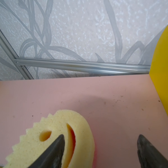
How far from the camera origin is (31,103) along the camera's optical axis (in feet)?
0.82

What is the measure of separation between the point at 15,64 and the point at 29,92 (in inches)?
17.57

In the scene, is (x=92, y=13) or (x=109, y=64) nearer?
(x=92, y=13)

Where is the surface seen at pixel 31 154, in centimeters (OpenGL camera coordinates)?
(-5.9, -7.5, -11.9)

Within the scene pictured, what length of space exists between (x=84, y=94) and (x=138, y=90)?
0.12 meters

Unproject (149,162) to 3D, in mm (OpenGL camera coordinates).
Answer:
(50, -56, -64)

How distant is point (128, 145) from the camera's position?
124 mm

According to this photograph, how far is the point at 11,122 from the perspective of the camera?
222 mm

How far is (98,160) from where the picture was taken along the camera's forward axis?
12.5 centimetres

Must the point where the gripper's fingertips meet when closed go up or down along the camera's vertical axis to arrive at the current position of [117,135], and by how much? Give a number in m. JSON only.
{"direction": "down", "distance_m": 0.023}

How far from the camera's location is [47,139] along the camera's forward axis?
0.14 metres

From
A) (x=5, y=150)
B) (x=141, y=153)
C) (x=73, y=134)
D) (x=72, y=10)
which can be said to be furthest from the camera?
(x=72, y=10)

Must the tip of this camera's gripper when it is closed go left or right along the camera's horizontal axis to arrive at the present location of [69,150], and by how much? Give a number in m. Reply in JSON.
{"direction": "left", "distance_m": 0.030}

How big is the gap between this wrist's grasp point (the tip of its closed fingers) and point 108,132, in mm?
63

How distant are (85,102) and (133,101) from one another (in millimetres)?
100

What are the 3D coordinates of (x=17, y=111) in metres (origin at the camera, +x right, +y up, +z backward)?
(-0.148, -0.058, -0.243)

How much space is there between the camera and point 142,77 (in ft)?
0.71

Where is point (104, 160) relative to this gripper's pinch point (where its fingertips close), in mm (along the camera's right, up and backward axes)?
(13, -44, -29)

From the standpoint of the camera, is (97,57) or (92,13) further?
(97,57)

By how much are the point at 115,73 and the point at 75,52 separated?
0.607 feet

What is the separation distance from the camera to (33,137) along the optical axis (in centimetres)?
13.4

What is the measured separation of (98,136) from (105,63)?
10.18 inches

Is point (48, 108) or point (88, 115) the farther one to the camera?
point (48, 108)

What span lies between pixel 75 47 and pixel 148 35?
259 mm

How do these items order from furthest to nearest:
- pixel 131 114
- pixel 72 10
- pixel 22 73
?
pixel 22 73
pixel 72 10
pixel 131 114

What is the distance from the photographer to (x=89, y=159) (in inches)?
4.04

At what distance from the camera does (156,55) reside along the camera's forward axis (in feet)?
0.57
